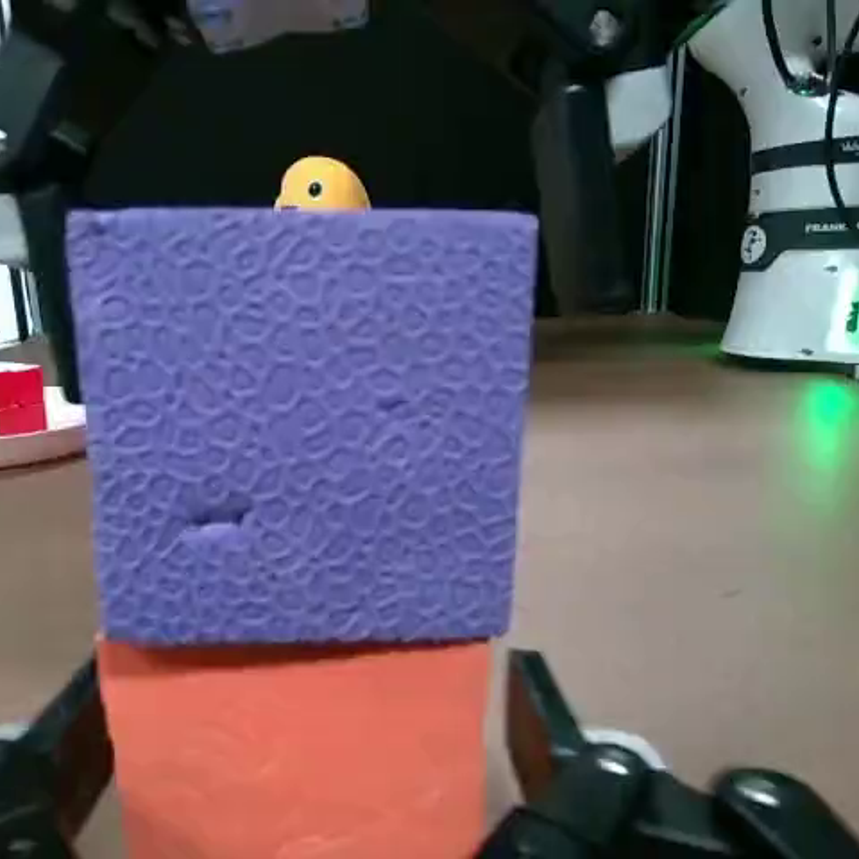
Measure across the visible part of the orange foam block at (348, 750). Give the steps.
Physical size ~ 5.8 cm
Edges: (114, 748), (484, 752)
Size in pixels = sqrt((484 - 114)**2 + (752 - 748)**2) = 370 px
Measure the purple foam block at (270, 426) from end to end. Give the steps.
Physical size ~ 6.0 cm
Edges: (88, 426), (519, 426)
Size in pixels = 519 - 88 = 431 px
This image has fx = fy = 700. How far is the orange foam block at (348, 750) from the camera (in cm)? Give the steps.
Distance = focal length * physical size / size in pixels = 700 * 5.8 / 370 = 11.0 cm
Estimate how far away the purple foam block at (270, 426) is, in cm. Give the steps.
Distance = focal length * physical size / size in pixels = 700 * 6.0 / 431 = 9.7 cm
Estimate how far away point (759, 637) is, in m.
0.213
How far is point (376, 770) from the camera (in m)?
0.110
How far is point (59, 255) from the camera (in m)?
0.164
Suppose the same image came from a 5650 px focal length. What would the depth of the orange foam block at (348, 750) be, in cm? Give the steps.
Distance = focal length * physical size / size in pixels = 5650 * 5.8 / 370 = 88.6 cm
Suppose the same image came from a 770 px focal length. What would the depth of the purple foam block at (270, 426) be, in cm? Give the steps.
Distance = focal length * physical size / size in pixels = 770 * 6.0 / 431 = 10.7 cm
